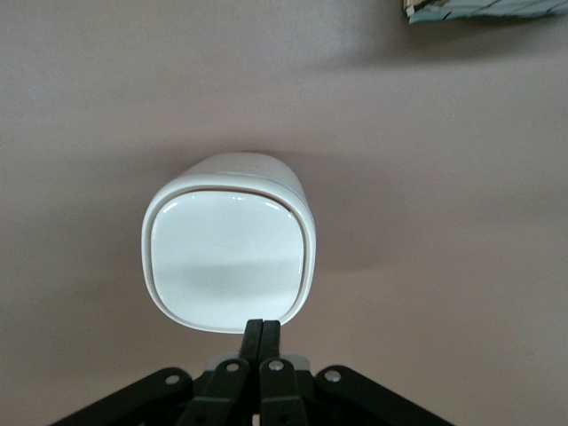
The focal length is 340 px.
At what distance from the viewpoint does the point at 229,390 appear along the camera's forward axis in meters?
0.096

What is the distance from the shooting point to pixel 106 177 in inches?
14.77

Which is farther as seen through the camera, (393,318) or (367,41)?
(393,318)

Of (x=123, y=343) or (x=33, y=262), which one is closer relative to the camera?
(x=33, y=262)

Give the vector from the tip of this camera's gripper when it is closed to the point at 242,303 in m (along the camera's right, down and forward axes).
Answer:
(-0.026, 0.017, 0.115)

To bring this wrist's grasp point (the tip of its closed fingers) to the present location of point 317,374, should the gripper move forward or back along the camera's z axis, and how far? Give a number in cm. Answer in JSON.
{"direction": "back", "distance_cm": 4.7}

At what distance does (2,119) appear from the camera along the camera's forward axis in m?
0.353

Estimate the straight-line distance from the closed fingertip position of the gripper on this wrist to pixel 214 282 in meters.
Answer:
0.118

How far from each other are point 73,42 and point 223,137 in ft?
0.549

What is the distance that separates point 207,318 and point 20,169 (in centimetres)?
28.1

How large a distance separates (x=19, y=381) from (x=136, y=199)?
333 millimetres

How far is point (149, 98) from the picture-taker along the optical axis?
1.138 ft

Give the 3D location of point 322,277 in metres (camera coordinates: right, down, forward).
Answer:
(0.042, 0.078, 0.419)

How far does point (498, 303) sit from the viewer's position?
1.422ft

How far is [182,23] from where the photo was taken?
0.324 meters

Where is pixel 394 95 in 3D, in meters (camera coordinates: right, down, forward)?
(0.109, -0.121, 0.347)

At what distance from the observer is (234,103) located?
34.9cm

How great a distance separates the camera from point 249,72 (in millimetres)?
339

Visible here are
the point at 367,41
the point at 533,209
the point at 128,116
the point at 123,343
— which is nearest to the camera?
the point at 367,41

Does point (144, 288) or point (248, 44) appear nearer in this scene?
point (248, 44)

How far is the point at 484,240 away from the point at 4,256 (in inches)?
22.57

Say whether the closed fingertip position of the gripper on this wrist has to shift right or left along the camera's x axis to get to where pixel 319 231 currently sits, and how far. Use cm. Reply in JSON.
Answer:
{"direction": "right", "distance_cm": 4.6}

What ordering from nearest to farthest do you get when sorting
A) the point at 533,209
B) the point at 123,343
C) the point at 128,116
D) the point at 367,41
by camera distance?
the point at 367,41 < the point at 128,116 < the point at 533,209 < the point at 123,343

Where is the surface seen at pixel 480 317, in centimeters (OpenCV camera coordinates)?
(25.0, 13.5, 44.0)

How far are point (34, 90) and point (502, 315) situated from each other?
60.2 centimetres

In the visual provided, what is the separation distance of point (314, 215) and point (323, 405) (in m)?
0.298

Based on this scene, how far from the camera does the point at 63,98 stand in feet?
1.135
